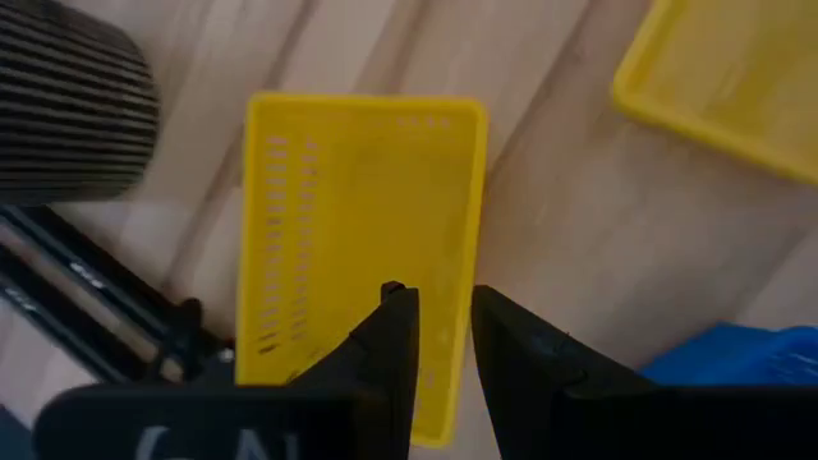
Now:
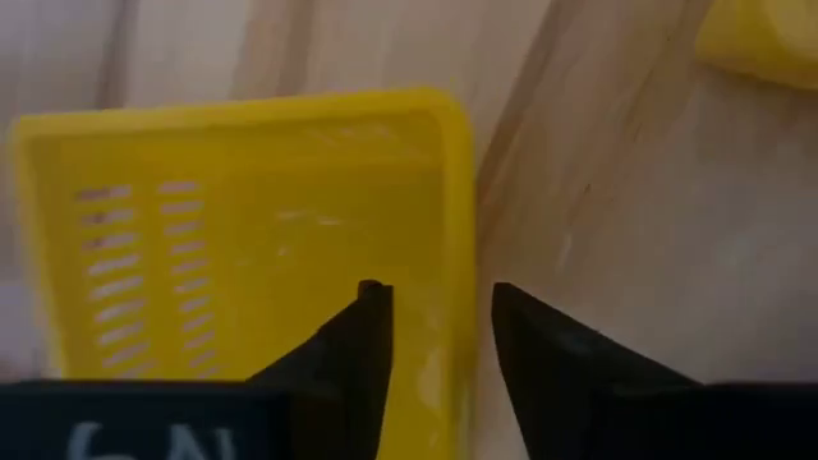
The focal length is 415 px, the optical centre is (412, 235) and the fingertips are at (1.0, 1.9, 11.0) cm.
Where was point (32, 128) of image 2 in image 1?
[259, 98]
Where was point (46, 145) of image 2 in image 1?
[265, 110]
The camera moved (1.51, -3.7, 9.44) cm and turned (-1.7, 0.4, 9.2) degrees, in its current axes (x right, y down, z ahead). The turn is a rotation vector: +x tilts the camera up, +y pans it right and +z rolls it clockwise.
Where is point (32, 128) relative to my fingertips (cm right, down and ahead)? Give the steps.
Same point in image 1: (259, 98)
Lens distortion: small
Without the rotation = (259, 98) rotated by (1.7, -0.4, -9.2) degrees = (233, 111)
Parallax in x = 233 − 32 = 201 px
Pixels from centre = 233 − 412 = -179 px
Depth = (focal length × move right − pixels from centre × move ahead) / parallax = (415 × 1.51 − (-179) × 9.44) / 201 = (626.65 − (-1689.76)) / 201 = 2316.41 / 201 = 11.5 cm
Right of the camera ≈ -10.7 cm
Down from the camera ≈ -3.0 cm
Offset = (right, down, depth) − fingertips = (-10.7, -3.0, 11.5) − (1.0, 1.9, 11.0) = (-11.7, -4.9, 0.5) cm
If I closed now, would that point be between the fingertips? no
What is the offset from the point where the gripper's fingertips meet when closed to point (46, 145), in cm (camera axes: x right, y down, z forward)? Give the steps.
Same point in image 1: (265, 110)
Lens distortion: small
Without the rotation = (265, 110) rotated by (1.7, -0.4, -9.2) degrees = (241, 122)
Parallax in x = 241 − 46 = 195 px
Pixels from centre = 241 − 412 = -171 px
Depth = (focal length × move right − pixels from centre × move ahead) / parallax = (415 × 1.51 − (-171) × 9.44) / 195 = (626.65 − (-1614.24)) / 195 = 2240.89 / 195 = 11.5 cm
Right of the camera ≈ -10.3 cm
Down from the camera ≈ -2.5 cm
Offset = (right, down, depth) − fingertips = (-10.3, -2.5, 11.5) − (1.0, 1.9, 11.0) = (-11.3, -4.4, 0.5) cm
If I closed now, would that point be between the fingertips? no
